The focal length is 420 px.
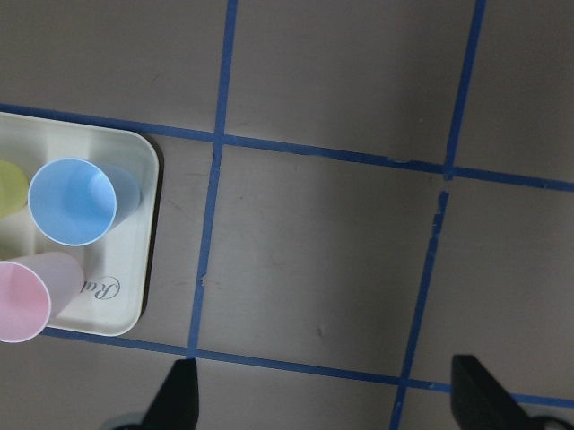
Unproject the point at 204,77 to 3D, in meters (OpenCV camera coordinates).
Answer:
(-0.086, -0.141, 0.419)

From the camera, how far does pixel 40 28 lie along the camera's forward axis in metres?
0.41

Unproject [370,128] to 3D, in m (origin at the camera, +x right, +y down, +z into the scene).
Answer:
(0.083, -0.090, 0.426)

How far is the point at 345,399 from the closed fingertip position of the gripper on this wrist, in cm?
35.3

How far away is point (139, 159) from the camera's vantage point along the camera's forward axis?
1.404 feet

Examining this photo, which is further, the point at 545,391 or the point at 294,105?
the point at 545,391

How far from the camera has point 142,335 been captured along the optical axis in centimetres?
46.6

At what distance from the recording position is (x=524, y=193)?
17.11 inches

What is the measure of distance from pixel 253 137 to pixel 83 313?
0.27m

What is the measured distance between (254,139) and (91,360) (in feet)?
1.02

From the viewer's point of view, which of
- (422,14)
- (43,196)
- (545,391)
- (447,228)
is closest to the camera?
(43,196)

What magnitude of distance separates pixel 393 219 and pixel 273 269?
0.14 meters

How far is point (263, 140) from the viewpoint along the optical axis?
42.9cm

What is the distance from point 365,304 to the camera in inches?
17.96

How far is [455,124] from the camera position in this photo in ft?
1.39

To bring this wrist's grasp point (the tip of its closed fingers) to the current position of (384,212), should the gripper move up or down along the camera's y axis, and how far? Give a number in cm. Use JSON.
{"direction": "up", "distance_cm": 6.2}

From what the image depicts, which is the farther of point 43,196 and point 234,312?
point 234,312

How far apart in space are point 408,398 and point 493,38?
39.4cm

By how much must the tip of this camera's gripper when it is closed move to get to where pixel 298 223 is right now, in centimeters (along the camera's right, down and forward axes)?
(-0.3, -5.0, 28.2)

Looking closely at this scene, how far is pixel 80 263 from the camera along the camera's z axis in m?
0.45

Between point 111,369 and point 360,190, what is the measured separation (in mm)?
345

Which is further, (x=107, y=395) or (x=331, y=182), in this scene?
(x=107, y=395)

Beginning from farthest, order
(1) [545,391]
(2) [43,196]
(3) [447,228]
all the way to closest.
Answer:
(1) [545,391] > (3) [447,228] > (2) [43,196]

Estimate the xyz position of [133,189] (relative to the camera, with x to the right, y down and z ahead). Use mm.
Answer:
(-155, -27, 413)

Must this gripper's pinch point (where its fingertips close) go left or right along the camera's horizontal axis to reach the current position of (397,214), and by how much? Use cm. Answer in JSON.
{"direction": "right", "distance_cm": 10.2}

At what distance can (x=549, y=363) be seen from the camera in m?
0.47

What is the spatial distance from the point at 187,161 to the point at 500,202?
32.9 cm
